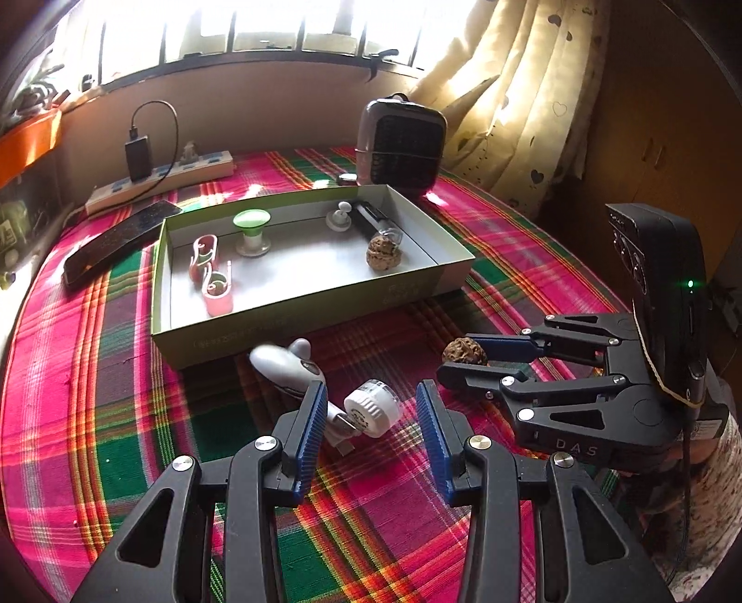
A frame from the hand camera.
<question>Camera distance of the phone at (x=140, y=227)?</question>
<answer>229 millimetres</answer>
<question>Grasp planning: width of the white cap at (x=372, y=407)?</question>
<answer>25 millimetres</answer>
<question>How far is the power strip at (x=212, y=166) from me, looking through this camera?</question>
<answer>336 millimetres</answer>
